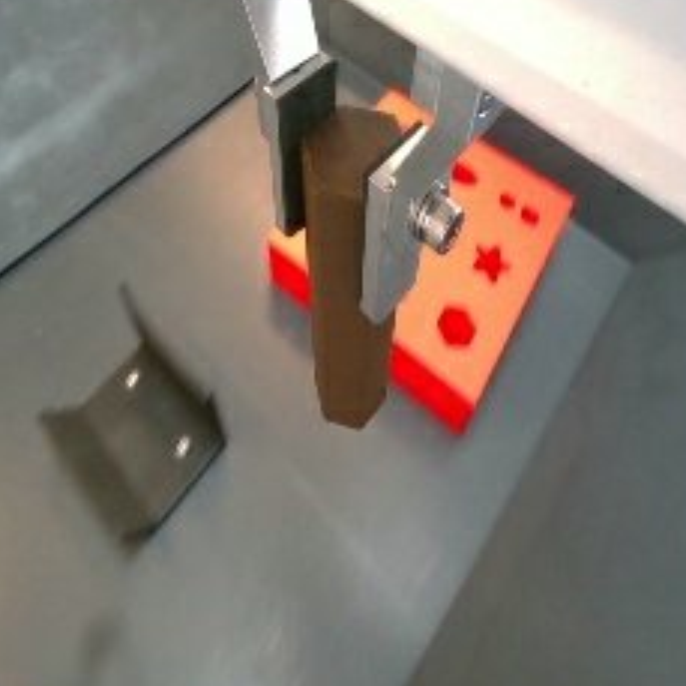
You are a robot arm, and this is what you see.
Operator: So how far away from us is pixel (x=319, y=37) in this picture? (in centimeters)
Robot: 68 cm.
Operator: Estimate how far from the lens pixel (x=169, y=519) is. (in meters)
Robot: 0.39 m.
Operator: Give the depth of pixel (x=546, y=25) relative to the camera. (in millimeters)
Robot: 63 mm.
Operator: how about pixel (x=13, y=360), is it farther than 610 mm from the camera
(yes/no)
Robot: No.
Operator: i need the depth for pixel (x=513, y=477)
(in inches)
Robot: 17 in.
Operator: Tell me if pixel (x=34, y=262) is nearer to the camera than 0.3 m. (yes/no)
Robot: No.
